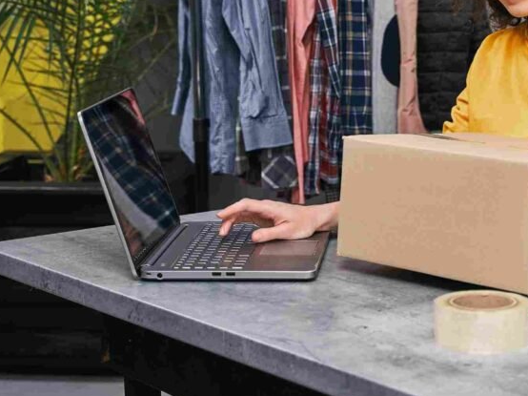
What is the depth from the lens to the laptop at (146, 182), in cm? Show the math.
Opposite edges: (81, 111), (311, 280)
Real span parallel to the image plane ~ 41.1 cm
Span in pixels = sqrt((311 - 81)**2 + (280 - 111)**2) = 285 px
Focal length ~ 1050 px
Distance from the camera = focal length * real span / span in pixels = 1050 * 41.1 / 285 = 151.4 cm
